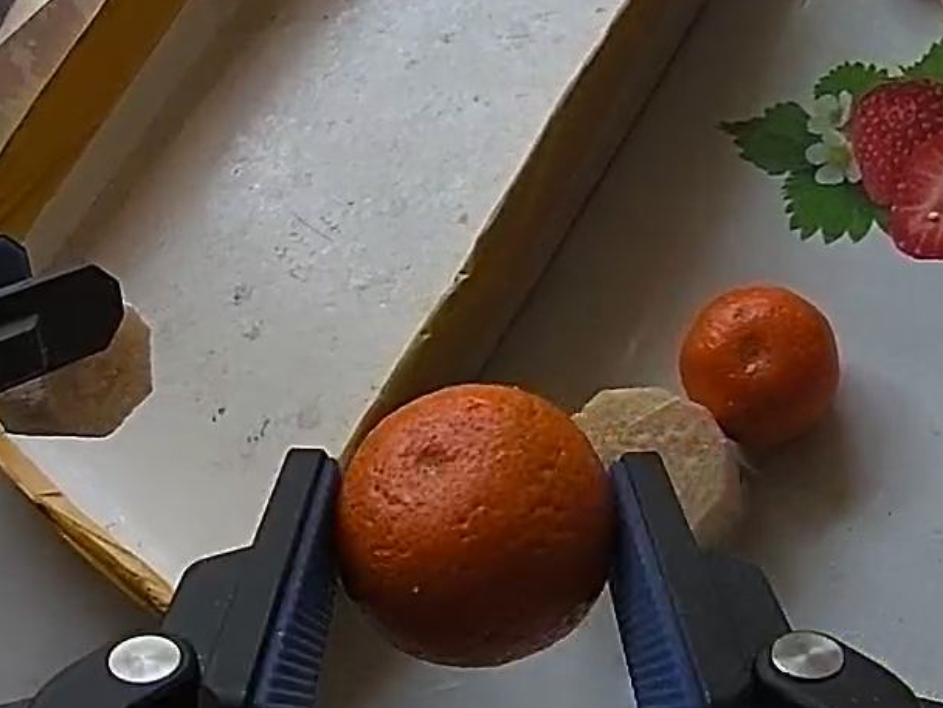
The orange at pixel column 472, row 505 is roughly 3cm across.
